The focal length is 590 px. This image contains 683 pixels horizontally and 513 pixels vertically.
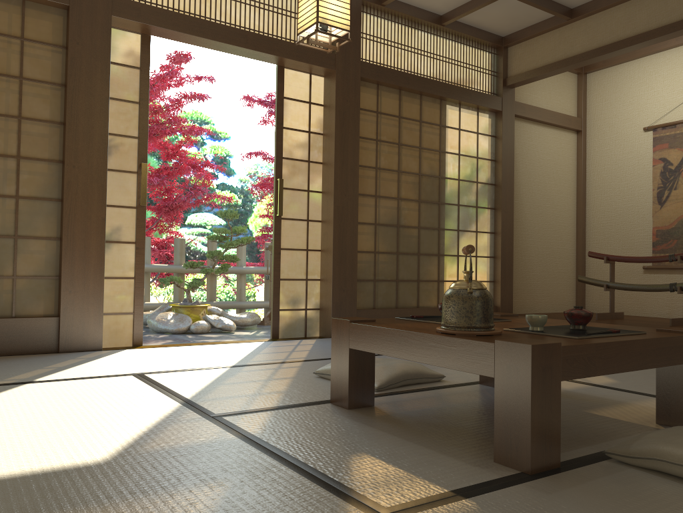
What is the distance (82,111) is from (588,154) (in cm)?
544

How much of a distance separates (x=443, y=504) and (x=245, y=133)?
10.5 meters

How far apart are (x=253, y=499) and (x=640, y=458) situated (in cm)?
107

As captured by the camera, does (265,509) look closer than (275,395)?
Yes

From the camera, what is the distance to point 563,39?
18.3 feet

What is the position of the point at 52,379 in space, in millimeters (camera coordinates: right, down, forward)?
(-1383, 588, 2829)

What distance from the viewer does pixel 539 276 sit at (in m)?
6.48

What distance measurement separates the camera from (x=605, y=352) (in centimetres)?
179

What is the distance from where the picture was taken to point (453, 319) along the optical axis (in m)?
1.94

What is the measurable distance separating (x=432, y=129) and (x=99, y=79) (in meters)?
3.03

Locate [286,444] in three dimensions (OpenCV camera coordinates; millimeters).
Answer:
(-171, 583, 1838)

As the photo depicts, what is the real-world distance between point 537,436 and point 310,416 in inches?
34.7

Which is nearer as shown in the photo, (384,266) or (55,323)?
(55,323)

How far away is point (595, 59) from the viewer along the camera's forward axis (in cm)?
530

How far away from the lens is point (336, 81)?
494cm

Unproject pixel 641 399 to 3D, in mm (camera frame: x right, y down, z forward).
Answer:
(1331, 631, 2620)

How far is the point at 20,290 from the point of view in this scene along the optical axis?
3.71m

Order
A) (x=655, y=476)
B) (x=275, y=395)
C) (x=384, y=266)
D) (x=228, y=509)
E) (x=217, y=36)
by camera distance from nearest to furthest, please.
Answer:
(x=228, y=509)
(x=655, y=476)
(x=275, y=395)
(x=217, y=36)
(x=384, y=266)

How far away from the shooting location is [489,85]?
20.0 feet

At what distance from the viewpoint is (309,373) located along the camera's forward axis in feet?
10.3

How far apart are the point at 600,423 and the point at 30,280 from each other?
334cm

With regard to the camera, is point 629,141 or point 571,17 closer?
point 571,17

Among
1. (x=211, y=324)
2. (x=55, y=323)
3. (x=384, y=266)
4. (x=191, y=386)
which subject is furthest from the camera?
(x=211, y=324)
